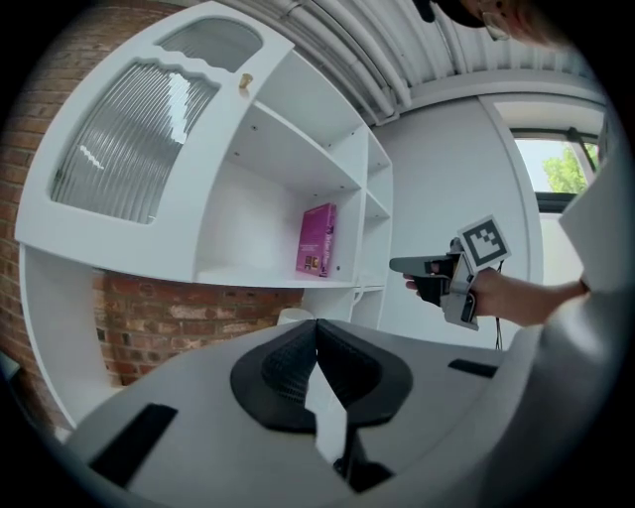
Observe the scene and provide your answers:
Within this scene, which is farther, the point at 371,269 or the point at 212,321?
the point at 371,269

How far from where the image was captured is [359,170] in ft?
1.57

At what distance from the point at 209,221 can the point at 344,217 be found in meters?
0.41

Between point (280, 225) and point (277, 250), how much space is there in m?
0.09

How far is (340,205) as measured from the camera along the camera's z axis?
1.681 feet

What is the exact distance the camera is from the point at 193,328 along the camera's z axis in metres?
0.37

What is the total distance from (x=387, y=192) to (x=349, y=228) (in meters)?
0.40

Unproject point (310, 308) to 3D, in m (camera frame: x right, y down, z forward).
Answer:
(-0.026, 0.221, 0.562)

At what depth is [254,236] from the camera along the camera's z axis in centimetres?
46.2

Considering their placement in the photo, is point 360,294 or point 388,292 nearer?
point 360,294

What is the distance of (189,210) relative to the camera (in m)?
0.15

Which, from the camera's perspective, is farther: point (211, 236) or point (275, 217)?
point (275, 217)

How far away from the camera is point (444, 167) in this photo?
0.76m

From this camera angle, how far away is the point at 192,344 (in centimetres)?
36.5

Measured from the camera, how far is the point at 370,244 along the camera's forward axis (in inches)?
28.03

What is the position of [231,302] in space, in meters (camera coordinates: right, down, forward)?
(-0.297, 0.177, 0.467)

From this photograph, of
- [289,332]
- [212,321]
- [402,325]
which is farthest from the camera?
[402,325]

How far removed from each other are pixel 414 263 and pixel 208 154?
0.35m

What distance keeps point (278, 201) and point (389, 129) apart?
1355mm

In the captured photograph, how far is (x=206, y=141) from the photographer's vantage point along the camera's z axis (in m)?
0.15

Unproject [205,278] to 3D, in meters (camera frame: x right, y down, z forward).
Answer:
(-0.154, 0.037, 0.179)

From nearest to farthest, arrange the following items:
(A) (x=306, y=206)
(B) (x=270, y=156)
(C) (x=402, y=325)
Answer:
(B) (x=270, y=156) → (A) (x=306, y=206) → (C) (x=402, y=325)

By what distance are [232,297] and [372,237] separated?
65.8 centimetres
